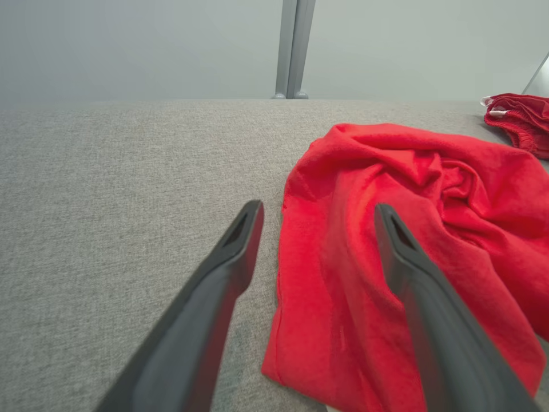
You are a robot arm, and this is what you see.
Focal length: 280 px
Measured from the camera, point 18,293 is 14.7 cm away.
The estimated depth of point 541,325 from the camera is 13.3 cm.
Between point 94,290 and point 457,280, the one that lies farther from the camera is point 94,290.
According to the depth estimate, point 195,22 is 48.7 cm from the camera.
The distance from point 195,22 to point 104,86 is 18.9 cm.
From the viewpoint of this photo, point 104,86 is 49.8 cm away.
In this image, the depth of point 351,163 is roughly 18.7 cm.
